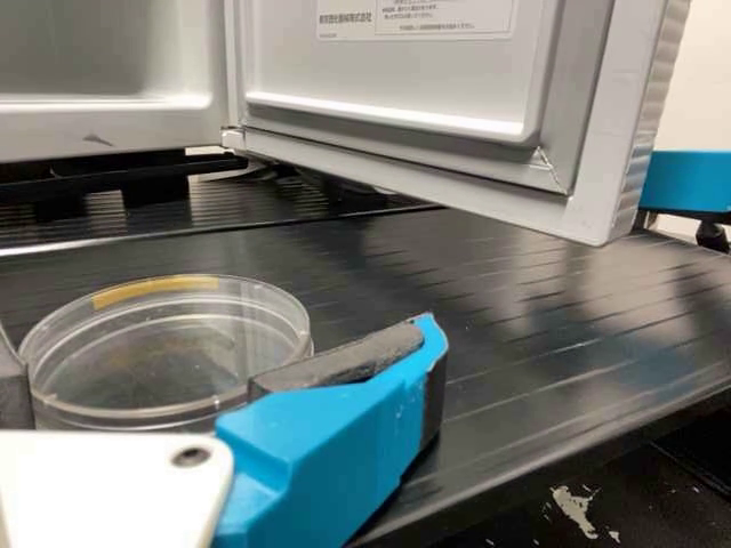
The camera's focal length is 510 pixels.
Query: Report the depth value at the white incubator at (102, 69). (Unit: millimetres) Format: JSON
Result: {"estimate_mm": 554}
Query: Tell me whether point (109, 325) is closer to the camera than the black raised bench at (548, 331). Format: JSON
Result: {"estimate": true}
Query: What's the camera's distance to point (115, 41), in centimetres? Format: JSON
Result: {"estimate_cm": 52.6}
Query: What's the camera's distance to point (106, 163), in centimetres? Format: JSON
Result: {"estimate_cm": 41.5}
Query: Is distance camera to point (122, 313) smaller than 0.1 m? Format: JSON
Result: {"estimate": false}
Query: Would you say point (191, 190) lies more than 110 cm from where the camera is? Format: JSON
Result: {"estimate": false}
